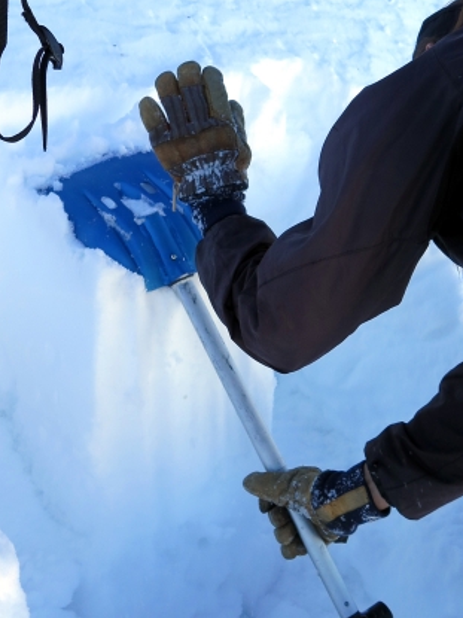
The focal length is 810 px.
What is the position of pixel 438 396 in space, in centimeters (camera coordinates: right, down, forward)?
(41, 17, 161)

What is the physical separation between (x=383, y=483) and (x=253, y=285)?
555mm

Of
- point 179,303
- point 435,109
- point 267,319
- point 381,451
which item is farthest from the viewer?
point 179,303

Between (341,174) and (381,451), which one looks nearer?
(341,174)

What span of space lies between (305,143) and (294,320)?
4.36 ft

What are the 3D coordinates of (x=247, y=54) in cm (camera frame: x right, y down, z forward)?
(5, -81, 251)

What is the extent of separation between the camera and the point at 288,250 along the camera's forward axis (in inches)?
45.1

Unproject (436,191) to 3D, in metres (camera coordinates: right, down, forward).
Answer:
(0.26, -0.15, 1.02)

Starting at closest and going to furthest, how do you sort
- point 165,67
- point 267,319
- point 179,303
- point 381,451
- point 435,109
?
point 435,109 < point 267,319 < point 381,451 < point 179,303 < point 165,67

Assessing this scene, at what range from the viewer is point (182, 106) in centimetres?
150

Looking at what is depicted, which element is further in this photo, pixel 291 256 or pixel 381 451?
pixel 381 451

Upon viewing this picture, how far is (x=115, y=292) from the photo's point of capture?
1.83 meters

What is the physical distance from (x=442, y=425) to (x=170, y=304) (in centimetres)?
67

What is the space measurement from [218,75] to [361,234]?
58 centimetres

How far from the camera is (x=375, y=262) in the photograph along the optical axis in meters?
1.08

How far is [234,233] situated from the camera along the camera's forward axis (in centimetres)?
136

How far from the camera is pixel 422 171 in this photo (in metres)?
1.00

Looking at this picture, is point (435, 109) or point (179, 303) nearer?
point (435, 109)

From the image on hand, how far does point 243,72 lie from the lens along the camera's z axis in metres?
2.40

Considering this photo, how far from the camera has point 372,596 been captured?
6.05 feet

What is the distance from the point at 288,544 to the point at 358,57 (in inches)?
70.0

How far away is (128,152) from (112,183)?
0.16 meters

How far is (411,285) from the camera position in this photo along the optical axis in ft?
7.40
